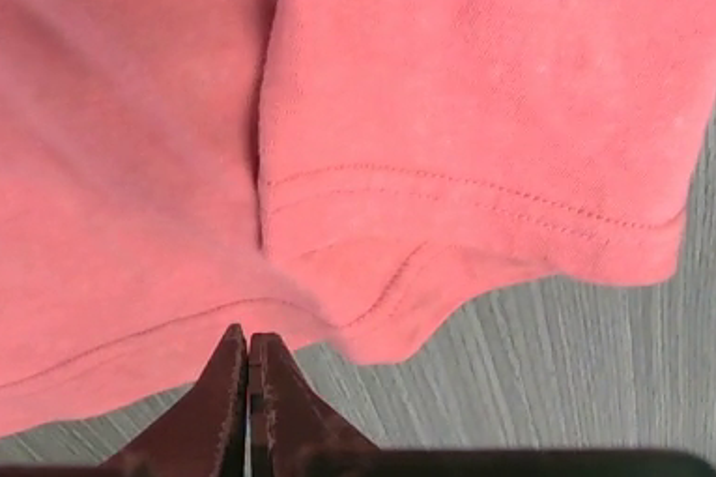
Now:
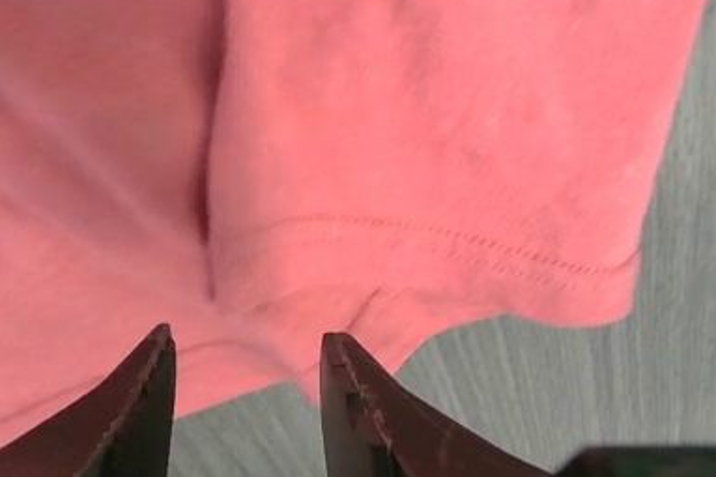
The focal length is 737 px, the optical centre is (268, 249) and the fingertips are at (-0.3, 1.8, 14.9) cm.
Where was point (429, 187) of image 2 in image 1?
[475, 138]
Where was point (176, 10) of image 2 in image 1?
out of view
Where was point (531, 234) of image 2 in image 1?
[577, 188]
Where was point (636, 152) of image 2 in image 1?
[687, 103]
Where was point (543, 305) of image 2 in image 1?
[585, 263]
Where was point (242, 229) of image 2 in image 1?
[289, 175]
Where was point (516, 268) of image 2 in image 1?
[560, 223]
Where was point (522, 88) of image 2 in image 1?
[573, 34]
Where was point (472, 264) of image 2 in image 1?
[515, 219]
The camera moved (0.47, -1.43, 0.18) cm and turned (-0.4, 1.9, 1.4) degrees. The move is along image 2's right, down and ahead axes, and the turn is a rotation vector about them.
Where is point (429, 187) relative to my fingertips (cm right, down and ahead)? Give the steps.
Same point in image 1: (475, 138)
Lens distortion: small
With the camera's turn undone = (475, 138) rotated by (0.4, -1.9, -1.4) degrees = (446, 129)
Parallax in y = 129 - 187 = -58 px
Pixels from centre = 129 - 249 = -120 px
Depth = (focal length * move down - pixels from centre * move ahead) / parallax = (737 * (-1.43) - (-120) * 0.18) / (-58) = (-1053.91 - (-21.6)) / (-58) = -1032.31 / (-58) = 17.8 cm
Right of the camera = (x - centre x) * depth / focal length = (429 - 268) * 17.8 / 737 = 3.9 cm
Down from the camera = (y - centre y) * depth / focal length = (187 - 249) * 17.8 / 737 = -1.5 cm
From the fingertips = (right, down, depth) - fingertips = (3.9, -1.5, 17.8) - (-0.3, 1.8, 14.9) = (4.2, -3.3, 2.9) cm
Would the fingertips close on that exact spot? no
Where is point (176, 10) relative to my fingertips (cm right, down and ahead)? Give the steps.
Same point in image 1: out of view, so can't triangulate
Depth by eye ≈ 14.6 cm
Right of the camera = (x - centre x) * depth / focal length = (176 - 268) * 14.6 / 737 = -1.8 cm
Down from the camera = (y - centre y) * depth / focal length = (10 - 249) * 14.6 / 737 = -4.7 cm
From the fingertips = (right, down, depth) - fingertips = (-1.8, -4.7, 14.6) - (-0.3, 1.8, 14.9) = (-1.5, -6.5, -0.3) cm
Would the fingertips close on that exact spot? no
